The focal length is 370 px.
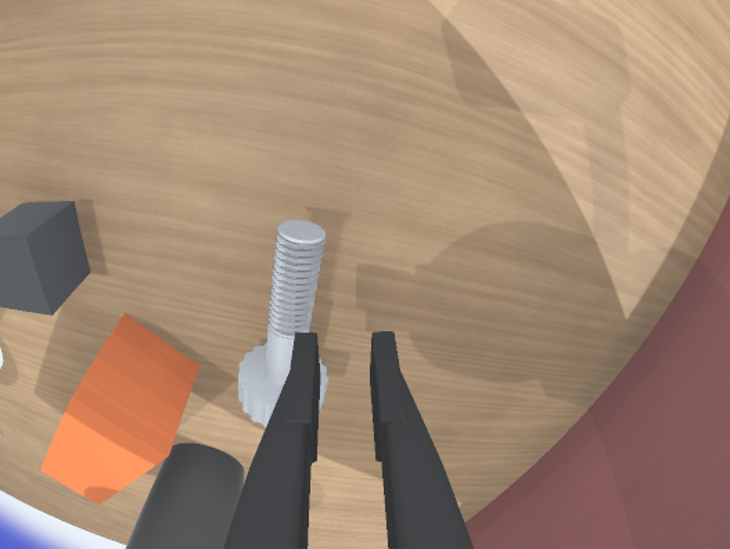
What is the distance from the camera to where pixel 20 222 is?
0.327 ft

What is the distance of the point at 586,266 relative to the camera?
151 mm

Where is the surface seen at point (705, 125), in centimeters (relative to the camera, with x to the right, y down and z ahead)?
(16.1, -7.3, 11.2)

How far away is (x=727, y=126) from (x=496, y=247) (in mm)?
148

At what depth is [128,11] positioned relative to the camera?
0.086m

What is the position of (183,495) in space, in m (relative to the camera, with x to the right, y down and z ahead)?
(-0.106, 0.129, 0.171)

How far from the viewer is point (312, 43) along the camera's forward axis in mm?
102

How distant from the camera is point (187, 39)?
0.315 feet

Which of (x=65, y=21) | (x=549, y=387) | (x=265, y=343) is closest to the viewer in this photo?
(x=65, y=21)

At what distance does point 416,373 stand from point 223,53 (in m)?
0.162

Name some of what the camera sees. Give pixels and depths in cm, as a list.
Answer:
- cup [182, 530]: 15.1 cm
- block [35, 255]: 9.7 cm
- bolt [284, 319]: 12.5 cm

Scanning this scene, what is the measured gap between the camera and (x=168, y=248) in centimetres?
13.6

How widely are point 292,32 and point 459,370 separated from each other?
16.6cm

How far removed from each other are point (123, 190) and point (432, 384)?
17.1 cm

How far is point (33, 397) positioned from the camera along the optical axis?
0.187 meters

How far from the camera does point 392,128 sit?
11.8 centimetres

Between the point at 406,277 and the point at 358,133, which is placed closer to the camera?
the point at 358,133

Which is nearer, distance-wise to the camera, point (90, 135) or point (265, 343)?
point (90, 135)
